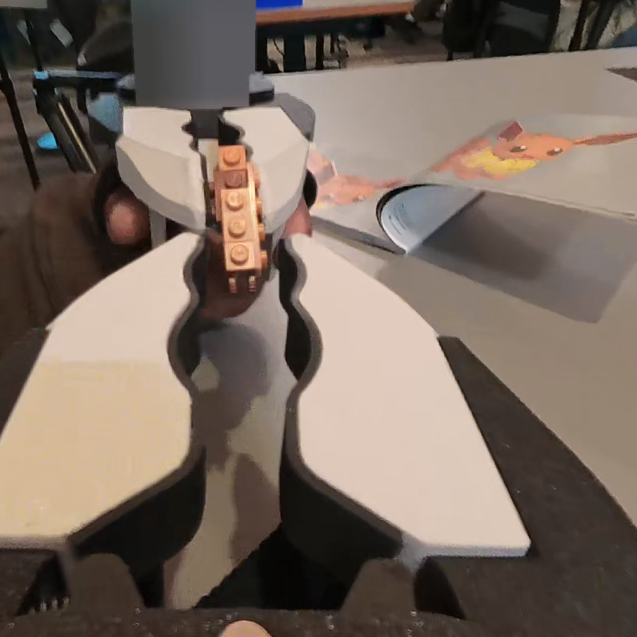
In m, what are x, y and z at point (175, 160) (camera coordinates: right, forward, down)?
(-0.044, 0.159, -0.048)

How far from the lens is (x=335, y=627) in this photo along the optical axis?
56mm

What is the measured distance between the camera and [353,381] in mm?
89

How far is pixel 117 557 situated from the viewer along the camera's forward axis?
0.200 feet

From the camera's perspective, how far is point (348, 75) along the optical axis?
0.710m

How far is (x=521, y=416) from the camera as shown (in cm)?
8.7

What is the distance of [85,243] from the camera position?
0.292 m

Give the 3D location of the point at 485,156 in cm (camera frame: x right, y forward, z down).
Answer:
(9.9, 34.6, -10.1)

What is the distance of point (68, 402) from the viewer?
77 millimetres

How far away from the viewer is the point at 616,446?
257 millimetres

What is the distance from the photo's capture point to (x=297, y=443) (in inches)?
3.05
